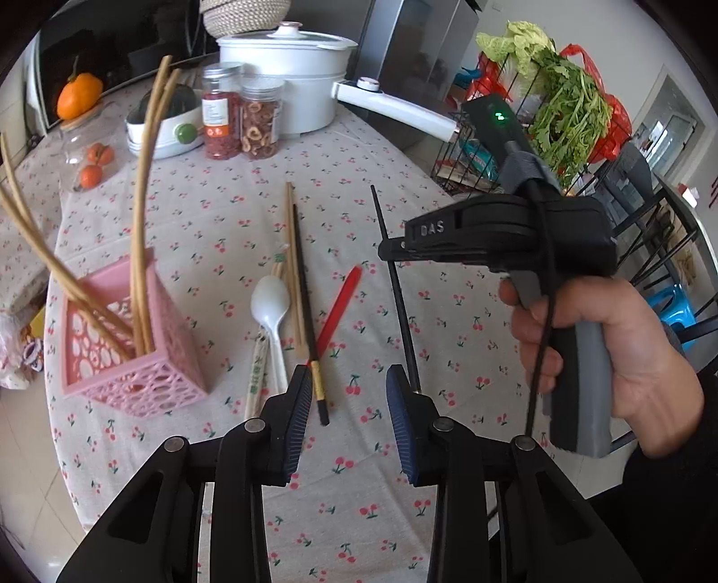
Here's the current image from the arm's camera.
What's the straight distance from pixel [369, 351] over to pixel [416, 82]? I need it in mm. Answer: Roughly 895 millimetres
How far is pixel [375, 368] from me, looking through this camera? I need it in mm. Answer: Roughly 236 millimetres
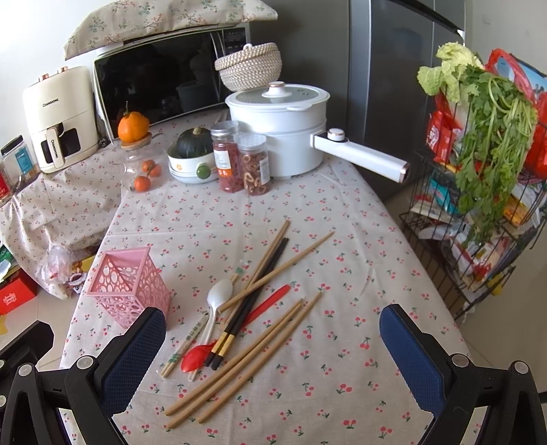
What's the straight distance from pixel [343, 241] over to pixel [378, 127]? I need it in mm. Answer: Roughly 473 millimetres
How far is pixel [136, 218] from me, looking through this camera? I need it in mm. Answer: Roughly 505 millimetres
